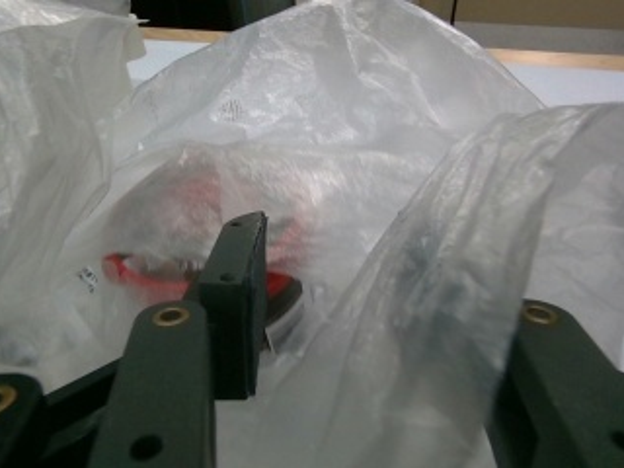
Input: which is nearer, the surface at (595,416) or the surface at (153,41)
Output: surface at (595,416)
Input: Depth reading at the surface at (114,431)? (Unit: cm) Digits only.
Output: 4.5
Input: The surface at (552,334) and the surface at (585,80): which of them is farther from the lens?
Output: surface at (585,80)
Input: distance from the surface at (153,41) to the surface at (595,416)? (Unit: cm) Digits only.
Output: 54.3
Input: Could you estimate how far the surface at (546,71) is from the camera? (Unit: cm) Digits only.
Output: 34.3
